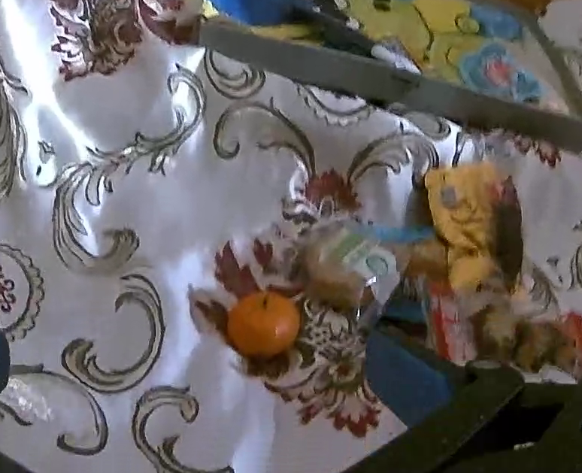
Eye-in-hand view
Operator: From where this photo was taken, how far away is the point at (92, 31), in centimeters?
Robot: 39.7 cm.
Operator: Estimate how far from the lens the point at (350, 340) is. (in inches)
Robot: 12.8 in.
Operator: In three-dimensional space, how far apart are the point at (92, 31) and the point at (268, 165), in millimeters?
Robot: 178 mm.
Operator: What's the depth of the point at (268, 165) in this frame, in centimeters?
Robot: 38.2 cm.
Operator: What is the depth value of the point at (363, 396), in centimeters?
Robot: 27.3 cm.
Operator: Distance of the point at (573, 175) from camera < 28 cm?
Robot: No.
